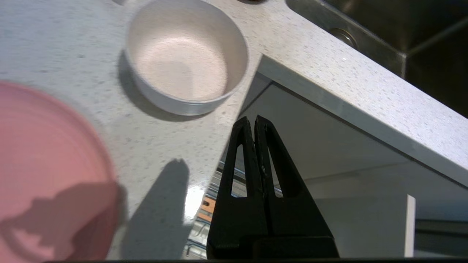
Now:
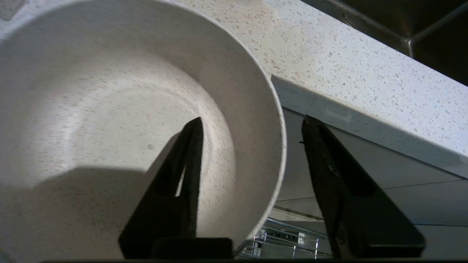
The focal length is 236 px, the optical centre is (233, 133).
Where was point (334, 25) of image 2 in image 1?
[312, 28]
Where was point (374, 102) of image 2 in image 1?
[332, 81]
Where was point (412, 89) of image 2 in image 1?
[364, 78]
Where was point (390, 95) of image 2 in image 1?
[345, 80]
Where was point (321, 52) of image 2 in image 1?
[299, 45]
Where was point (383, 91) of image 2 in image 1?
[340, 76]
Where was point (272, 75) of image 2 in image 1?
[263, 54]
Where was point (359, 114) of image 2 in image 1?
[320, 88]
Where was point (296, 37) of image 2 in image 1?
[283, 33]
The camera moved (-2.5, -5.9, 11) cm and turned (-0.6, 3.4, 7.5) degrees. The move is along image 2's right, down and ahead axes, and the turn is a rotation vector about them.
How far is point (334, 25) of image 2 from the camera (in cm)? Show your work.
In image 1: (312, 28)
Lens distortion: small
Without the rotation = (312, 28) rotated by (0.6, -3.4, -7.5) degrees = (283, 18)
Parallax in x = 283 - 334 = -51 px
Pixels from centre = 283 - 233 = 50 px
Depth = (focal length · move right - pixels from centre · move ahead) / parallax = (236 · (-2.5) - 50 · 11) / (-51) = (-590 - 550) / (-51) = -1140 / (-51) = 22.4 cm
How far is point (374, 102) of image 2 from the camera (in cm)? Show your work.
In image 1: (332, 81)
Lens distortion: small
Without the rotation = (332, 81) rotated by (0.6, -3.4, -7.5) degrees = (309, 68)
Parallax in x = 309 - 374 = -65 px
Pixels from centre = 309 - 233 = 76 px
Depth = (focal length · move right - pixels from centre · move ahead) / parallax = (236 · (-2.5) - 76 · 11) / (-65) = (-590 - 836) / (-65) = -1426 / (-65) = 21.9 cm
